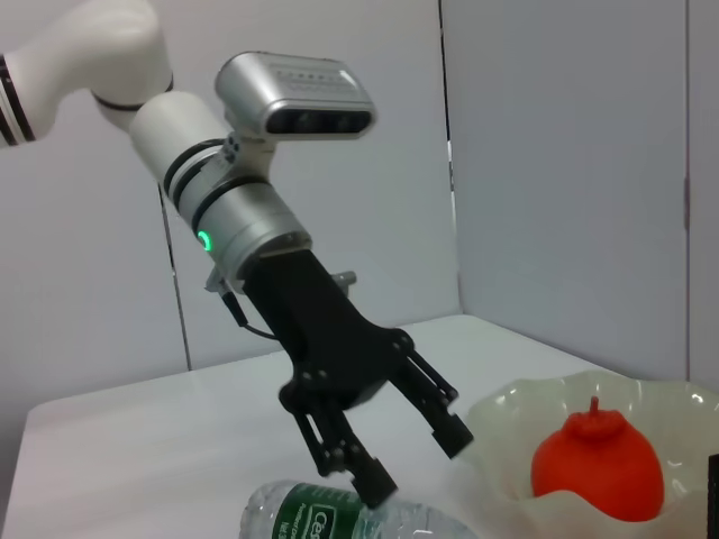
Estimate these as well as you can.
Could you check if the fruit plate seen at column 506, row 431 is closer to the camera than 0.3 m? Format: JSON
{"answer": false}
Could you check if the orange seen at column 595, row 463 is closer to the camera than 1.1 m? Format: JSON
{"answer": true}
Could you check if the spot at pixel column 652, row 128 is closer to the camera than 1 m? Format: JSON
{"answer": true}
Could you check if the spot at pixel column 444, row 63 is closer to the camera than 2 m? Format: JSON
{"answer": true}
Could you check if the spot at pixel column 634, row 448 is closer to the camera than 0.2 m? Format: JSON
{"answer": false}
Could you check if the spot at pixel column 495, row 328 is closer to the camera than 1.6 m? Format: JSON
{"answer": true}
